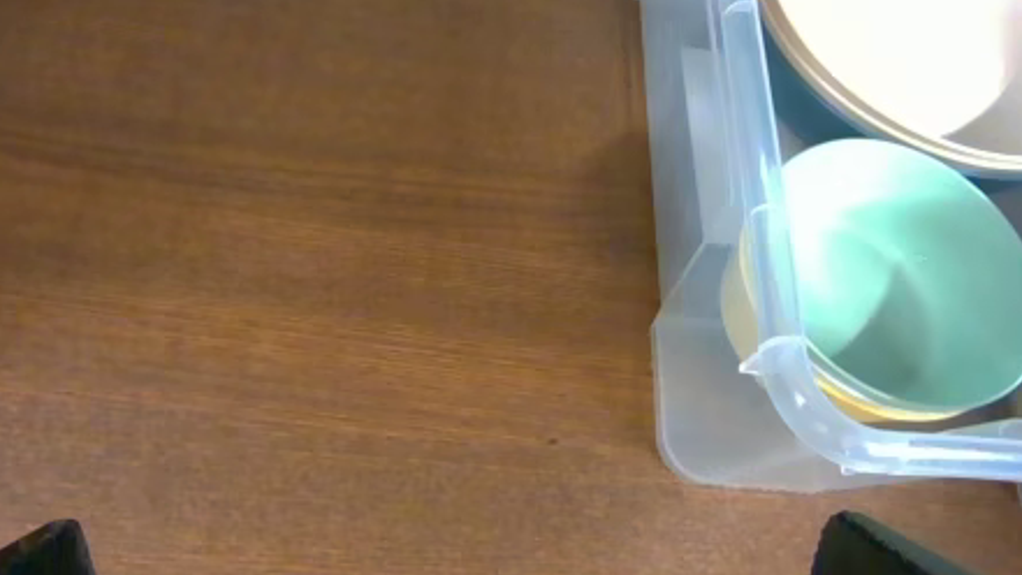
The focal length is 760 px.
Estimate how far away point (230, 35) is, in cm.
39.1
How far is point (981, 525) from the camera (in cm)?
33.4
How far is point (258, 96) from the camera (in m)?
0.38
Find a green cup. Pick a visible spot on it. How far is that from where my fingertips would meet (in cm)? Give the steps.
Where the fingertips would meet: at (455, 558), depth ≈ 9.5 cm
Green cup: at (916, 277), depth ≈ 35.1 cm
Ahead = object depth - fingertip depth = 35.1 - 9.5 = 25.6 cm
Right of the fingertips ≈ 21.4 cm
Down from the fingertips ≈ -4.1 cm
Total distance = √(ahead² + right² + down²) = √(25.6² + 21.4² + (-4.1)²) = 33.6 cm
